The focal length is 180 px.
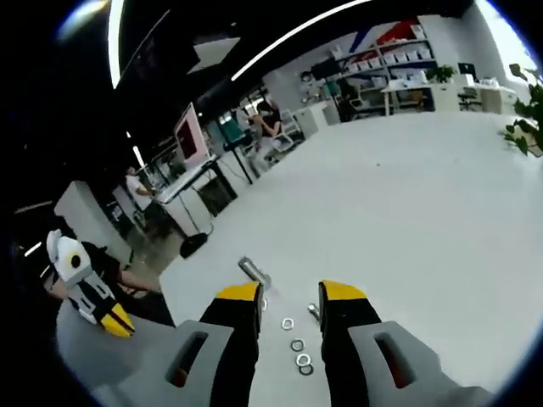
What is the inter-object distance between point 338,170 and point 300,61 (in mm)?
5520

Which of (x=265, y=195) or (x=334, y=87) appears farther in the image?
(x=334, y=87)

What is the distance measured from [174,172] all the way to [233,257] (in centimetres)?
431.3

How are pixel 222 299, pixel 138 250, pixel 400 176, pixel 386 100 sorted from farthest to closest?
pixel 138 250 > pixel 386 100 > pixel 400 176 > pixel 222 299

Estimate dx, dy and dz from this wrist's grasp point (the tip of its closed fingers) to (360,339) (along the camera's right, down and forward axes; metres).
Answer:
(0.017, -0.004, -0.079)

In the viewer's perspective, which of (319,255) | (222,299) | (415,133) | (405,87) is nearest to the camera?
(222,299)

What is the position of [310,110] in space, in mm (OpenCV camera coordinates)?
(535, -1898, 3311)

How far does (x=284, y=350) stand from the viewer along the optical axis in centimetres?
17.3

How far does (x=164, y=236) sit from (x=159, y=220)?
1.694 feet

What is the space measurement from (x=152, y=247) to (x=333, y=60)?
5.453m

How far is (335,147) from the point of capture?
679mm

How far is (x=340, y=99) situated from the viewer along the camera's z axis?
12.005ft

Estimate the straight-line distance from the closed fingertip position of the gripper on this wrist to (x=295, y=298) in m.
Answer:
0.140

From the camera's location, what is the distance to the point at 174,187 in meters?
0.629

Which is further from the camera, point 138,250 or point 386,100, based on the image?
point 138,250

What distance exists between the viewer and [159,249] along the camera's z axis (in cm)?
257.3

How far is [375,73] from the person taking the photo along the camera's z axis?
3.422m

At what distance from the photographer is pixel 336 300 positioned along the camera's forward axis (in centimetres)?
8.2

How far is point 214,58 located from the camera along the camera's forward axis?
211.1 cm

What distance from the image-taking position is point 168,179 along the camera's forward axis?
3.801 metres

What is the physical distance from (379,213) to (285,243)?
0.631 ft

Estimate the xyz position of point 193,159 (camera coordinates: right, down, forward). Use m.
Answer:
(-0.431, -0.206, 0.758)

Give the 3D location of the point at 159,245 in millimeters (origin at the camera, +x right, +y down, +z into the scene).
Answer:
(-2344, 794, 2714)

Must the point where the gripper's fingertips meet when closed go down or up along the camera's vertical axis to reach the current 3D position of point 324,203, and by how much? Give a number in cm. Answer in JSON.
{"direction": "up", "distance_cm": 5.6}

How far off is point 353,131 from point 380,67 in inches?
181.47

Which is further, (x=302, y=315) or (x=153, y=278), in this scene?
(x=153, y=278)

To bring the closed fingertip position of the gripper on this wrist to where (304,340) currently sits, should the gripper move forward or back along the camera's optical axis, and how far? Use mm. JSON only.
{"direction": "forward", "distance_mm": 50}
